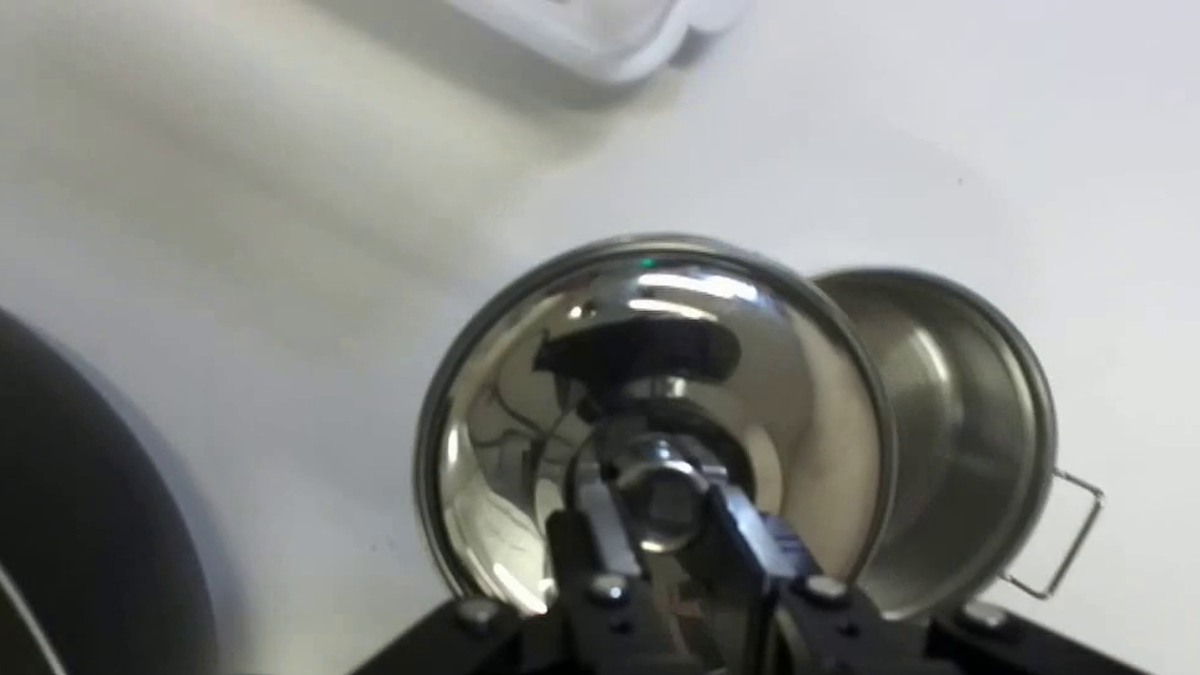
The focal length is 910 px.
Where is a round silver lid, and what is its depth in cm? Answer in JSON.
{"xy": [665, 330], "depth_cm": 18.0}
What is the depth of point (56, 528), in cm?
18.9
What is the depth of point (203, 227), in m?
0.256
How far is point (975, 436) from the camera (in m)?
0.227
